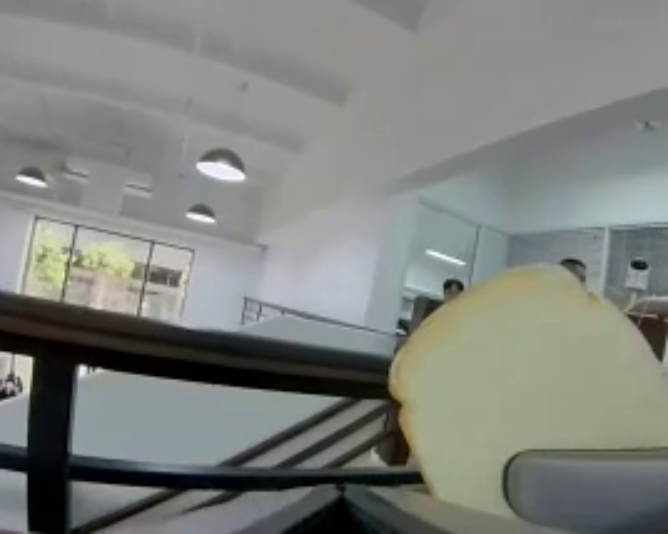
Say which is more distant from the camera: pixel (33, 160) or pixel (357, 293).
pixel (33, 160)
Between pixel (522, 195) and pixel (372, 28), which is at greater depth?
pixel (522, 195)
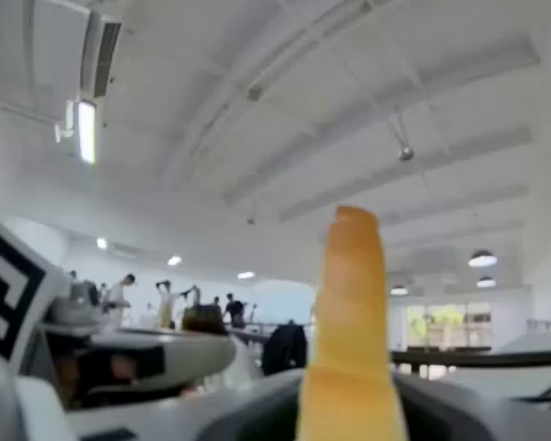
Say which is more distant from the camera: pixel (442, 73) or pixel (233, 188).
pixel (233, 188)
Between pixel (405, 363) and pixel (241, 191), which is at greater depth?
pixel (241, 191)
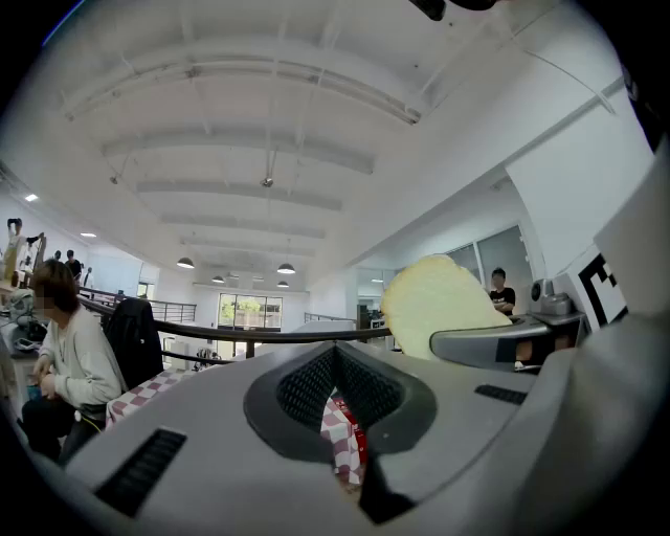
Say which is more distant from the camera: pixel (226, 333) or pixel (306, 255).
pixel (306, 255)
Between pixel (223, 255) and pixel (272, 223), which is at greater depth?
pixel (223, 255)
